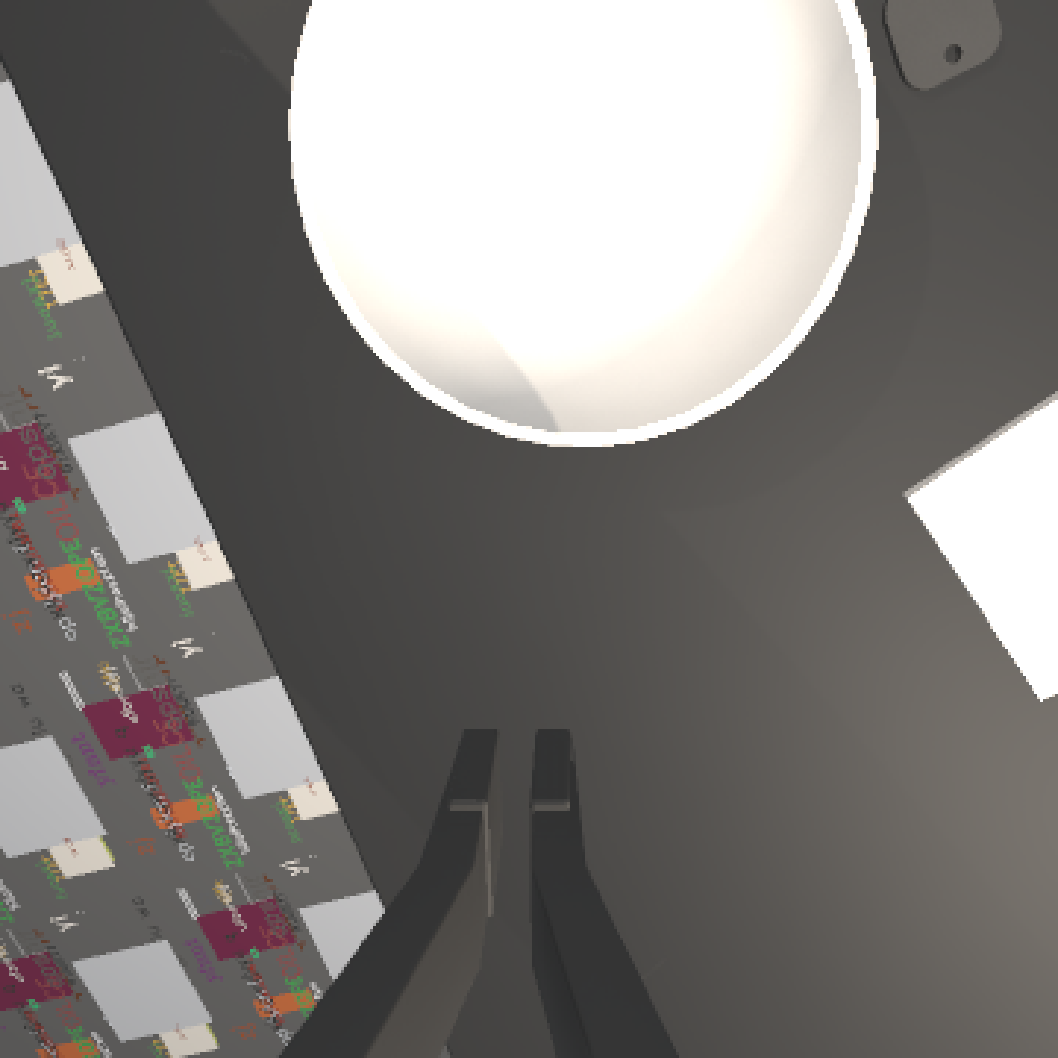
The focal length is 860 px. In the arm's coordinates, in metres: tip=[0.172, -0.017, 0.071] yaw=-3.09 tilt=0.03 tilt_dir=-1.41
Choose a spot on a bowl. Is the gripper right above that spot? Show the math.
Bowl: at (583, 198)
Going straight down, the gripper lands at: (545, 553)
Error right in the picture ≈ 0.011 m
Error up in the picture ≈ 0.094 m
Picture right, in the arm's axes = (cos(yaw), sin(yaw)) = (cos(-3.09), sin(-3.09)) = (-0.999, -0.052)
Picture up, in the arm's axes = (-sin(yaw), cos(yaw)) = (0.052, -0.999)
Move = error right * picture right + error up * picture up = 0.011 * (-0.999, -0.052) + 0.094 * (0.052, -0.999) = (-0.006, -0.094) m
Target = tip + move = (0.172, -0.017) + (-0.006, -0.094) = (0.166, -0.111) m
Distance to move = sqrt((-0.006)^2 + (-0.094)^2) = 0.094 m
Lined up (within 0.02 m)? 0.094 >= 0.02, so no
